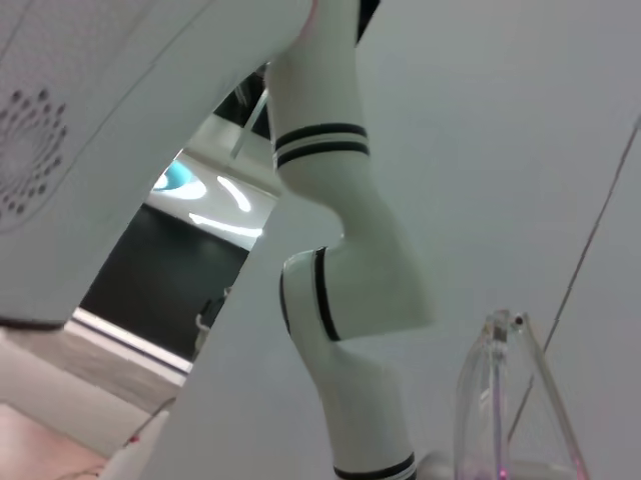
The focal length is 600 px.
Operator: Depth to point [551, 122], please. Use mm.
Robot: Approximately 806 mm
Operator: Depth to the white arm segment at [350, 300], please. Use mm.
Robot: Approximately 386 mm
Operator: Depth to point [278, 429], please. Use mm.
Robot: Approximately 719 mm
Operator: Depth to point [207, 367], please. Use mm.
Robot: Approximately 741 mm
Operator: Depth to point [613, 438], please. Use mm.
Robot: Approximately 702 mm
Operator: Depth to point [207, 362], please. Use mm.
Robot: Approximately 742 mm
